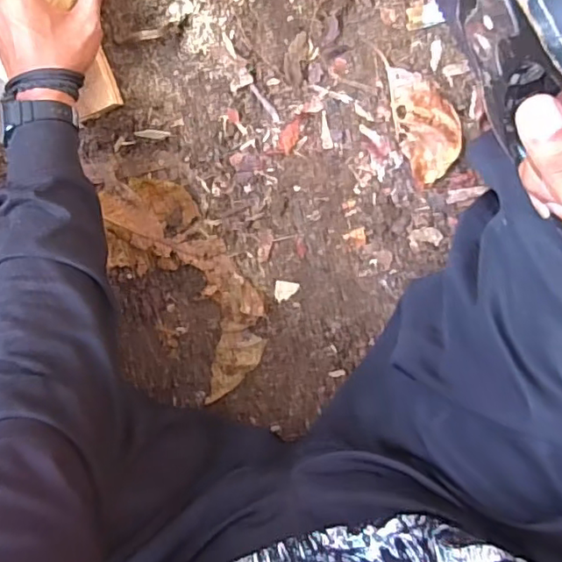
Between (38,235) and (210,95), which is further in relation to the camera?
(210,95)

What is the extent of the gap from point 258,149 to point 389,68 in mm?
157

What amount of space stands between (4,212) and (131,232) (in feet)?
0.566

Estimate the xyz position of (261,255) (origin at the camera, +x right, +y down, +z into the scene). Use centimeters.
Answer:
(-2.3, -3.0, 60.0)

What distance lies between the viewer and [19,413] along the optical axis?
1.098 ft

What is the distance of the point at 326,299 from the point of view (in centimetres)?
61.4

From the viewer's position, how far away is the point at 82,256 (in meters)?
0.420

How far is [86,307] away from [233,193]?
233mm

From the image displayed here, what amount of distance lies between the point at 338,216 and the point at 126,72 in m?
0.274

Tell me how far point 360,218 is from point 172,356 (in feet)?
0.833

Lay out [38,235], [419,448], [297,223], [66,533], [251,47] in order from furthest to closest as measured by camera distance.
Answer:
[297,223] → [251,47] → [419,448] → [38,235] → [66,533]

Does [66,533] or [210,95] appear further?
[210,95]

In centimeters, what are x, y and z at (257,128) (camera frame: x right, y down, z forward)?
(-2.6, -16.4, 57.7)

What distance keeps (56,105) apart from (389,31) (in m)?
0.347

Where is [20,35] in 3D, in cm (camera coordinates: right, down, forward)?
(-22.8, -21.5, 43.3)

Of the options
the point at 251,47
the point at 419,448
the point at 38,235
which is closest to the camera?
the point at 38,235

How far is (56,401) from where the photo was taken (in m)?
0.355

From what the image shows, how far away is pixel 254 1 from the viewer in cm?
53.6

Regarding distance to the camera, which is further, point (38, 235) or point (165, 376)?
point (165, 376)

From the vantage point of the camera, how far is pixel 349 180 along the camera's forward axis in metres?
0.592

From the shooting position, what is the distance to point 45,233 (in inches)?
15.96

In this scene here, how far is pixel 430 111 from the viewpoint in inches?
22.01

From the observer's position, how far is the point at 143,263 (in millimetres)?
595
